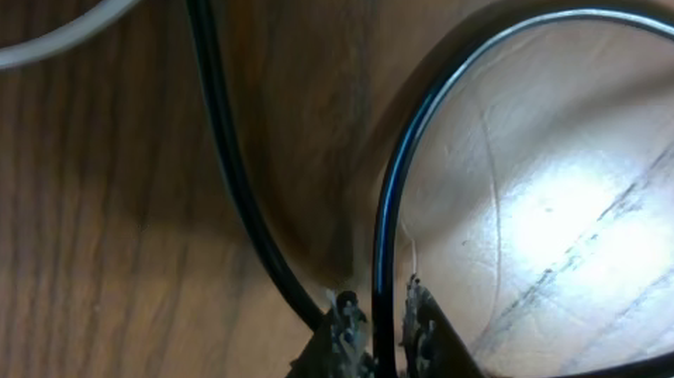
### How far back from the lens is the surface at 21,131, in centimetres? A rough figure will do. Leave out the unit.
10

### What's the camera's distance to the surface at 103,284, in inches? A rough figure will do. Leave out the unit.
4

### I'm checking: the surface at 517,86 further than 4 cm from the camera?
Yes.

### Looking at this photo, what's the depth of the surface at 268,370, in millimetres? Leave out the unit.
120

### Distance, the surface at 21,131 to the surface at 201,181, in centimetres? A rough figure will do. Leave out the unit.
4

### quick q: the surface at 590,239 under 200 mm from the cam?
Yes.

